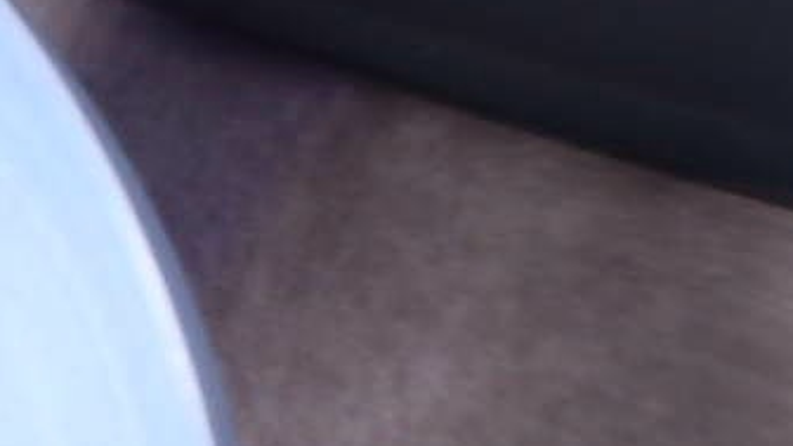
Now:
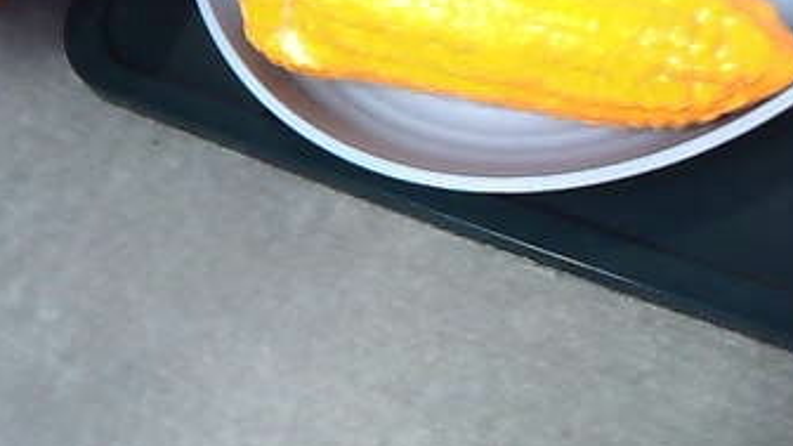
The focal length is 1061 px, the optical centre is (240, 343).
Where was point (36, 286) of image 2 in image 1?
hidden
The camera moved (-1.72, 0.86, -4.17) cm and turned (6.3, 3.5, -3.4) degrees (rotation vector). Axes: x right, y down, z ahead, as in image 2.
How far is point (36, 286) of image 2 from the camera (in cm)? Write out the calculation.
Same point in image 1: hidden, so can't triangulate
Depth ≈ 32.2 cm
